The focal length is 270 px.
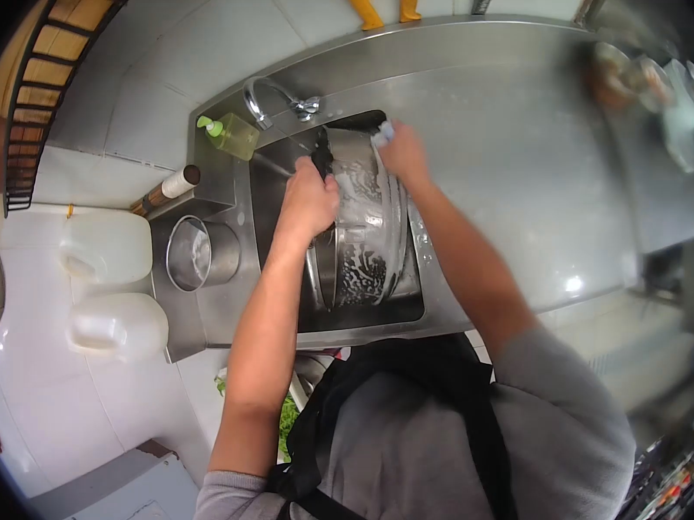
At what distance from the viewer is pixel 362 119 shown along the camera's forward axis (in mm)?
553

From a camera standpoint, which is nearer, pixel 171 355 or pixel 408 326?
pixel 408 326

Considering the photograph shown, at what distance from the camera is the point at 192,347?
0.638 metres

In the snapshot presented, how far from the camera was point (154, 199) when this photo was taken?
48.4cm

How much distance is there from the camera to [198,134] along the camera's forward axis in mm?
507

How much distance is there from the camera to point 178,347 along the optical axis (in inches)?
23.42

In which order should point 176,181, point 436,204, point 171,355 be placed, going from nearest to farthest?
point 436,204
point 176,181
point 171,355

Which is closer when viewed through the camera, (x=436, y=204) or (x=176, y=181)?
(x=436, y=204)

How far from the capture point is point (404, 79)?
0.499 metres

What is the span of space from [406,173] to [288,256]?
204mm

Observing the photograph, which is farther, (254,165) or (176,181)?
(254,165)

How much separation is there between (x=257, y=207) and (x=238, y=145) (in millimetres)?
164

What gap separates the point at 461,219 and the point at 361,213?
158mm

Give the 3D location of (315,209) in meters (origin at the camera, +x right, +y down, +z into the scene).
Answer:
(-0.036, -0.057, 0.298)

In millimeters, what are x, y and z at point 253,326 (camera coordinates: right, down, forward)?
(-107, 75, 285)

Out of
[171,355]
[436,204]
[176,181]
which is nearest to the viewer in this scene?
[436,204]

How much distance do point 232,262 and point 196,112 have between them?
378mm

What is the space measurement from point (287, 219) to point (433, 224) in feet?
0.627

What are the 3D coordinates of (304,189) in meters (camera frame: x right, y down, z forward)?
(-0.050, -0.082, 0.302)

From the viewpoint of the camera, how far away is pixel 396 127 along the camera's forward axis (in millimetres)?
397

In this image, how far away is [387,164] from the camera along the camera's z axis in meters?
0.396

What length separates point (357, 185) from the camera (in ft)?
1.350

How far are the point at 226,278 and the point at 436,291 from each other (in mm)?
479
